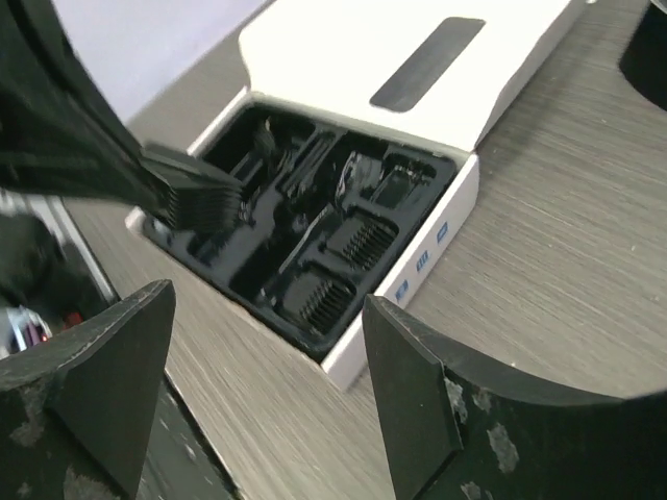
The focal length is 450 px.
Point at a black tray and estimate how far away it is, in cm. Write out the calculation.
Location: (342, 197)
Opposite edges: (229, 297), (352, 131)
Size in the image = √((352 − 229)² + (297 − 131)²) = 207 px
Real size ≈ 19.5 cm
Distance from the camera = focal length × real size ÷ size in the image = 450 × 19.5 ÷ 207 = 42.4 cm
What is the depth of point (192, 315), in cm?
45.5
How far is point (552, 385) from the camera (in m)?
0.076
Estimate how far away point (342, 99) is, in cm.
44.0
